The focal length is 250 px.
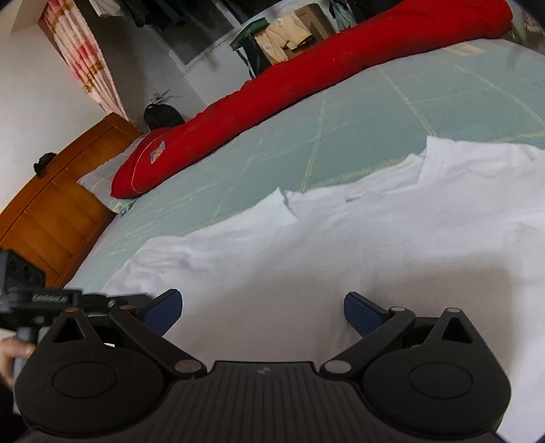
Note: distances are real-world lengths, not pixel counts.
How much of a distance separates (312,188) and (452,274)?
0.184m

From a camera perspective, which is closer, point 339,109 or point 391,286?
point 391,286

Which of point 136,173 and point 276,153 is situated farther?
point 136,173

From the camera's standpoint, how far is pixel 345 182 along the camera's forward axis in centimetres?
24.5

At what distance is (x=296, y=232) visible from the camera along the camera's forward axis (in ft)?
0.727

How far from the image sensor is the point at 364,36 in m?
0.469

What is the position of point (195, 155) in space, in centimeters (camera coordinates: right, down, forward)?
(-23.5, -26.6, 80.6)

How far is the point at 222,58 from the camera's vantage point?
6.724ft

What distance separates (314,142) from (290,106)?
0.350 m

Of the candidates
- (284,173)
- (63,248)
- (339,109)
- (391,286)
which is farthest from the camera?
(63,248)

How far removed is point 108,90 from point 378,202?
1.932 m

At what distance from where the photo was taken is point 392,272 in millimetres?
139

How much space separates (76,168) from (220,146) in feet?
3.391

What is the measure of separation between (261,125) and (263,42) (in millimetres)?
1273

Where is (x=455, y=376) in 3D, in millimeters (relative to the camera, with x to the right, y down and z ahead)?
(47, 35, 42)

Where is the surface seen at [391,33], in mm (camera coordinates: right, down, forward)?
(319, -509, 427)

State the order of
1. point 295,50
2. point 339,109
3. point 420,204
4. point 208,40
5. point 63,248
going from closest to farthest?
1. point 420,204
2. point 339,109
3. point 63,248
4. point 295,50
5. point 208,40

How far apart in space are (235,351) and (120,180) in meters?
1.243

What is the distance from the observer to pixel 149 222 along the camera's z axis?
619 mm

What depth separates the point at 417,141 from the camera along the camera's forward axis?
22.2cm

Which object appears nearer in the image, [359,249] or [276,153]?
[359,249]

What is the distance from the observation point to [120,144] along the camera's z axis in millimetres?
1416

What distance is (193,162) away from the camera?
2.730ft
